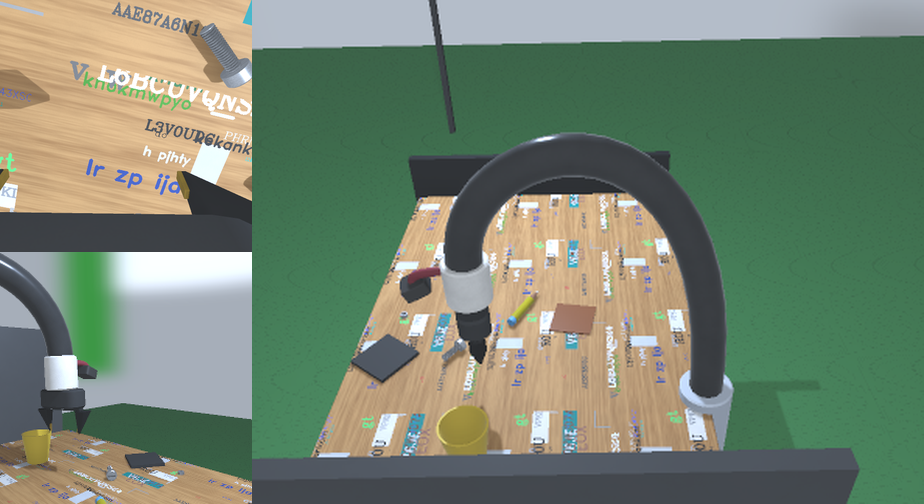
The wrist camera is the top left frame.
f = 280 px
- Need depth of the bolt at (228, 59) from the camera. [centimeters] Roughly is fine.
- 21 centimeters
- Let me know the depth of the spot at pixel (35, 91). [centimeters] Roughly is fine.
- 22 centimeters
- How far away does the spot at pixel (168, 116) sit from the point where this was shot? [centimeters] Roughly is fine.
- 24 centimeters
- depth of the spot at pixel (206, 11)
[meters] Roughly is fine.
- 0.21 meters
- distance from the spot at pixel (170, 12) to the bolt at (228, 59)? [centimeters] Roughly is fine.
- 5 centimeters
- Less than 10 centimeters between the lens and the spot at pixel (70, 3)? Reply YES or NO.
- NO
